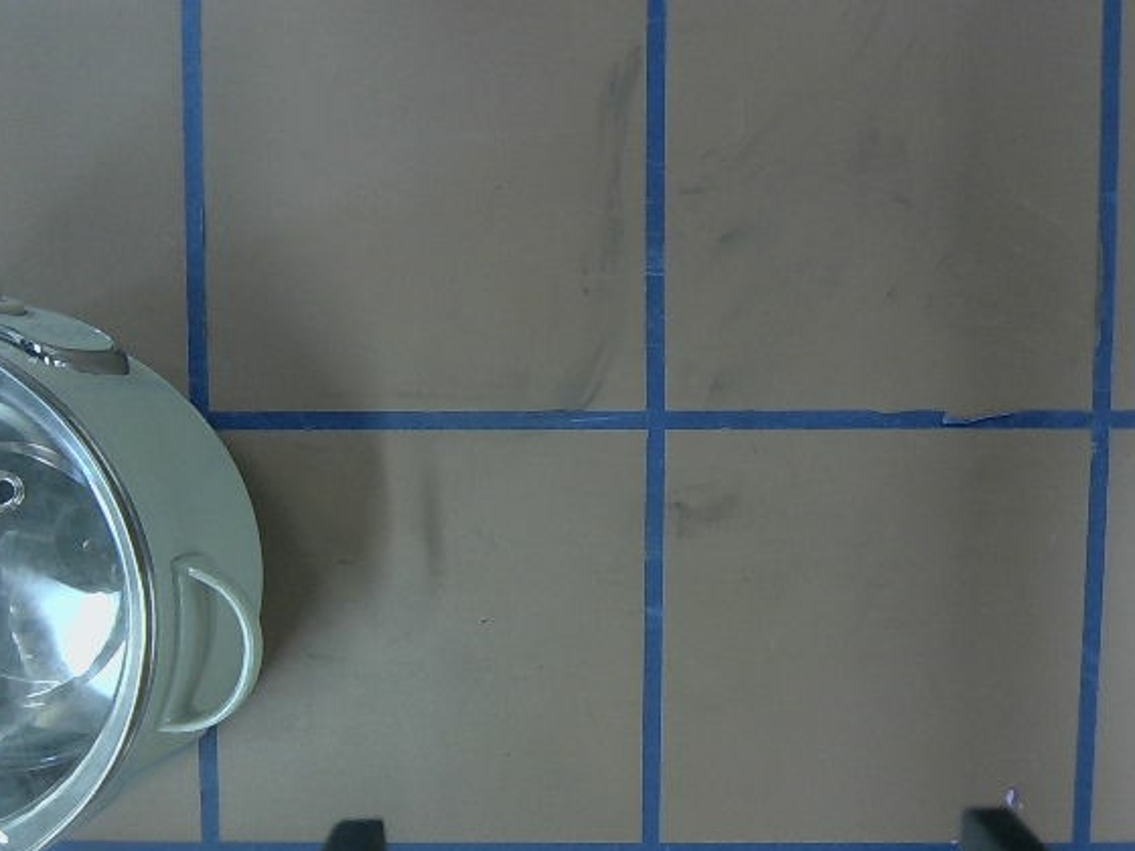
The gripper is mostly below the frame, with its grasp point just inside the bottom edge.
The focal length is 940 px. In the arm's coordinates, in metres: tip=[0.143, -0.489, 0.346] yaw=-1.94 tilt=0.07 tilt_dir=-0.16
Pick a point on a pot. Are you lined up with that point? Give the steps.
Pot: at (189, 546)
Going straight down, the gripper lands at: (630, 576)
Gap right in the image ≈ -0.192 m
Gap up in the image ≈ 0.029 m
Image right, in the arm's axes = (cos(yaw), sin(yaw)) = (cos(-1.94), sin(-1.94)) = (-0.361, -0.933)
Image up, in the arm's axes = (-sin(yaw), cos(yaw)) = (0.933, -0.361)
Move = gap right × image right + gap up × image up = -0.192 × (-0.361, -0.933) + 0.029 × (0.933, -0.361) = (0.096, 0.169) m
Goal = tip + move = (0.143, -0.489) + (0.096, 0.169) = (0.239, -0.320) m
Distance to move = √(0.096² + 0.169²) = 0.194 m
Lined up (within 0.02 m)? 0.194 ≥ 0.02, so no
